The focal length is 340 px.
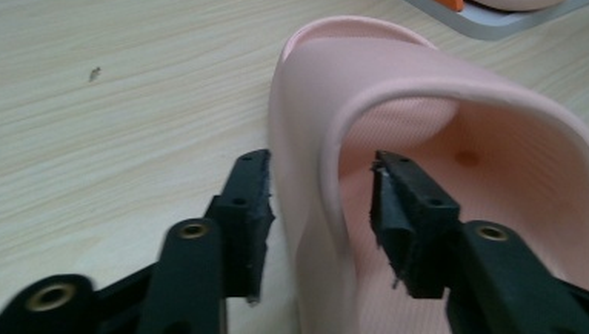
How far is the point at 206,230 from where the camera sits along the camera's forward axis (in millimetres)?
69

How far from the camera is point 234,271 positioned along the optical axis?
0.07 m

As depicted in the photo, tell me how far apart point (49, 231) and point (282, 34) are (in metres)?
0.20

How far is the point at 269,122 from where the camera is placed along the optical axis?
0.18 metres

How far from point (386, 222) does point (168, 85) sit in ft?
0.59

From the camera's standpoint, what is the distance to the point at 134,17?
0.27 meters

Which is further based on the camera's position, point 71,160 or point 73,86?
point 73,86

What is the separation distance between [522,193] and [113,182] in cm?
18.2

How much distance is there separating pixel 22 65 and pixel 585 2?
45.6 centimetres

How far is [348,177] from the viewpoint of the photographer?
0.559 feet

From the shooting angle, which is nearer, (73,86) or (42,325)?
(42,325)

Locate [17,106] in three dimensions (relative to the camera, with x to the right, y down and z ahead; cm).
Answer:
(-16.6, -3.6, 19.7)

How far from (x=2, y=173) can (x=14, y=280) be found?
6.4 centimetres

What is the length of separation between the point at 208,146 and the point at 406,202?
0.12 meters

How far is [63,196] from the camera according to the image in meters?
0.16

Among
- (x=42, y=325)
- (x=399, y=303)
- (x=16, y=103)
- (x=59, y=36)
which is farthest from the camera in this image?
(x=59, y=36)

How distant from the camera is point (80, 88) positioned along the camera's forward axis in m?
0.21

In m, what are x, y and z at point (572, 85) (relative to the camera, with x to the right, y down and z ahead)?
(0.188, -0.055, 0.223)

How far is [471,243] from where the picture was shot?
0.06 m

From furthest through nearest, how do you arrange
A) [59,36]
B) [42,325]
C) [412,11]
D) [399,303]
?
1. [412,11]
2. [59,36]
3. [399,303]
4. [42,325]

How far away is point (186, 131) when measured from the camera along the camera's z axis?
0.19 m

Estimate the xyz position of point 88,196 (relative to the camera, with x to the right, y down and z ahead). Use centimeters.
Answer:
(-9.9, 1.4, 15.9)

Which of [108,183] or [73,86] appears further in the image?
[73,86]
